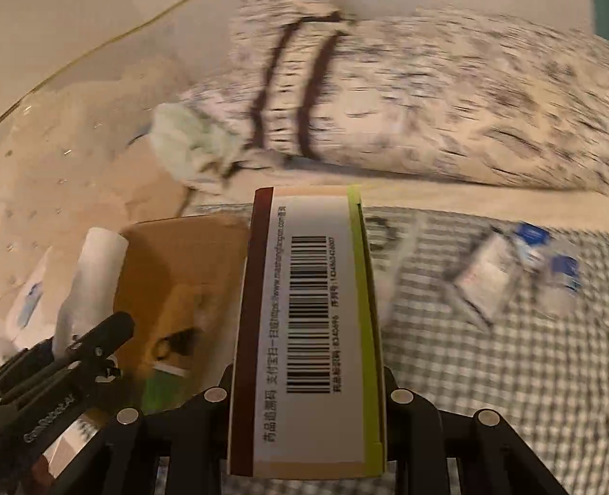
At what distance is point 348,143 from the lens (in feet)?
1.503

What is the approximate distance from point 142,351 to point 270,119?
0.453 meters

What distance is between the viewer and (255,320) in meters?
0.087

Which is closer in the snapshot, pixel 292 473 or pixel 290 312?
pixel 292 473

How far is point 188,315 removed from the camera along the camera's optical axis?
0.434 meters

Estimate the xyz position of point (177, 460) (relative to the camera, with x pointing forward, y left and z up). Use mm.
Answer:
(52, 31, -50)

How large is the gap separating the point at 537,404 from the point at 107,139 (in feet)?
5.135

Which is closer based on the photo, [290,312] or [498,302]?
[290,312]

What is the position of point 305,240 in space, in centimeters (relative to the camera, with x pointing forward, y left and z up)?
(10.3, 0.0, 0.3)

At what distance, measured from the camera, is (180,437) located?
6.0 cm

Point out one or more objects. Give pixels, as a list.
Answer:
- checked cloth [548,397]

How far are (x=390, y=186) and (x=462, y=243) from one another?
185mm

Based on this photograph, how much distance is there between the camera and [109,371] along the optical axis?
13.5 centimetres

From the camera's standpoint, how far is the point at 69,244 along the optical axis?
514 millimetres

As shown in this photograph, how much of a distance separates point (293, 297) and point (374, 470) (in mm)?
57

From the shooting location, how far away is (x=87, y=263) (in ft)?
0.520

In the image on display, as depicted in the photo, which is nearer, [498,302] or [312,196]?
[312,196]

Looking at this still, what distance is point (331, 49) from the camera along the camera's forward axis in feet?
1.484
